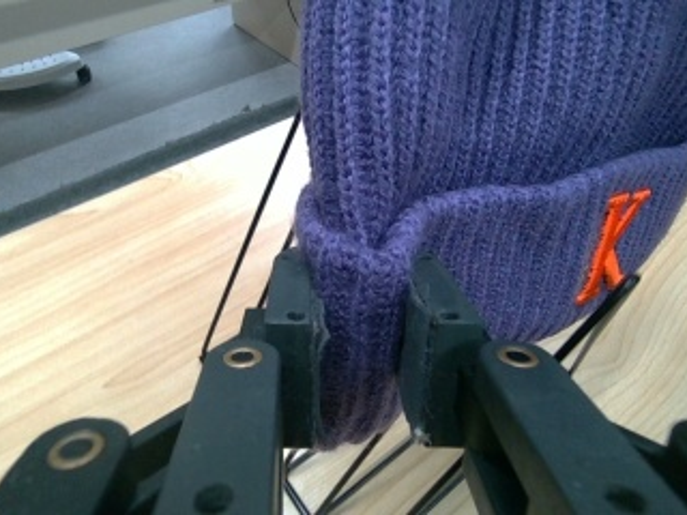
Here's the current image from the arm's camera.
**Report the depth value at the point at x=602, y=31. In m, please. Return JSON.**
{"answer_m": 0.099}

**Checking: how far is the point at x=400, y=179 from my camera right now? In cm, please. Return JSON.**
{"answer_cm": 8.3}

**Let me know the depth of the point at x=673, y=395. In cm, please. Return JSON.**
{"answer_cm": 31.8}

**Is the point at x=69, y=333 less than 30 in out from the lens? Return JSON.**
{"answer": true}

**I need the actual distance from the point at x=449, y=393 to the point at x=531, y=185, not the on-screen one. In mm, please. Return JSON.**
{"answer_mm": 54}

